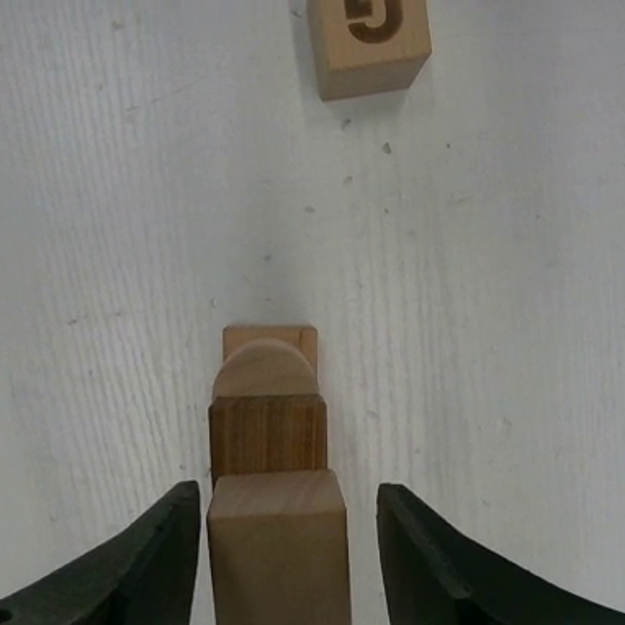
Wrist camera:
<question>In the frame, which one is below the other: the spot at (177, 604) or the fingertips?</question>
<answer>the spot at (177, 604)</answer>
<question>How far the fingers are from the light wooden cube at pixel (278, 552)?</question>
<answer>0.8 inches</answer>
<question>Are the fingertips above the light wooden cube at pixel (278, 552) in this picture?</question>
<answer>yes</answer>
